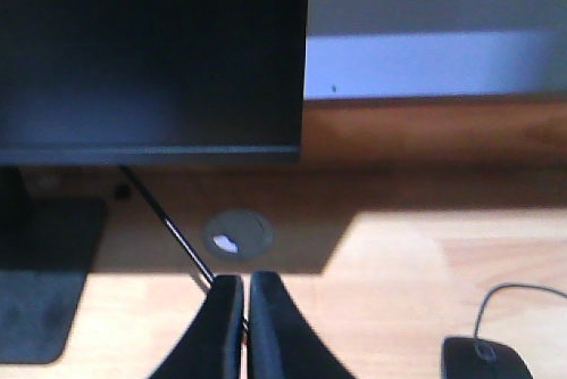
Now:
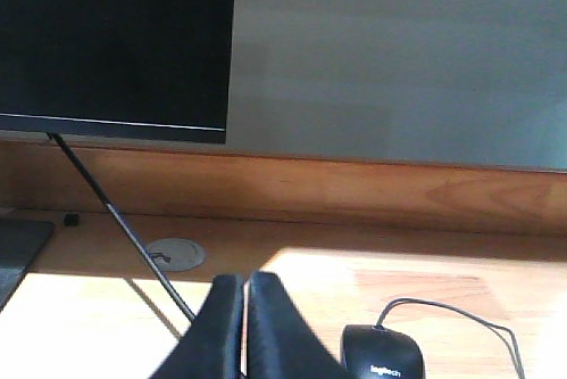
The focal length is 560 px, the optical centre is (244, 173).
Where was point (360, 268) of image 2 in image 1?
[449, 237]
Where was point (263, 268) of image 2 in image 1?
[339, 246]
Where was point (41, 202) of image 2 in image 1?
[87, 170]
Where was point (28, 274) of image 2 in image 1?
[88, 278]
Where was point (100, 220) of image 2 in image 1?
[153, 189]
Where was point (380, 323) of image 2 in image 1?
[479, 327]
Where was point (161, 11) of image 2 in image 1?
[211, 18]
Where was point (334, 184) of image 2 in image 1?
[415, 131]
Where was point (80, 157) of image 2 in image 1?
hidden
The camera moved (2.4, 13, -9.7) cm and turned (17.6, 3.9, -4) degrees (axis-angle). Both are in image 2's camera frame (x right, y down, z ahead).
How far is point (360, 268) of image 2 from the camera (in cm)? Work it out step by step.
Same point in image 1: (449, 237)
Lens distortion: small
With the camera's turn undone = (449, 237) rotated by (-17.6, -3.9, 4) degrees = (411, 434)
Disparity in y = 434 − 268 = 166 px
Pixels from centre = 434 − 173 = 261 px
Depth = (focal length × move down − pixels from centre × move ahead) / disparity = (560 × 13 − 261 × (-9.7)) / 166 = (7280 − (-2531.7)) / 166 = 9811.7 / 166 = 59.1 cm
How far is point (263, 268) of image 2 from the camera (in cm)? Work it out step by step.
Same point in image 1: (339, 246)
Lens distortion: small
With the camera's turn undone = (339, 246) rotated by (-17.6, -3.9, 4) degrees = (295, 439)
Disparity in y = 439 − 268 = 171 px
Pixels from centre = 439 − 173 = 266 px
Depth = (focal length × move down − pixels from centre × move ahead) / disparity = (560 × 13 − 266 × (-9.7)) / 171 = (7280 − (-2580.2)) / 171 = 9860.2 / 171 = 57.7 cm
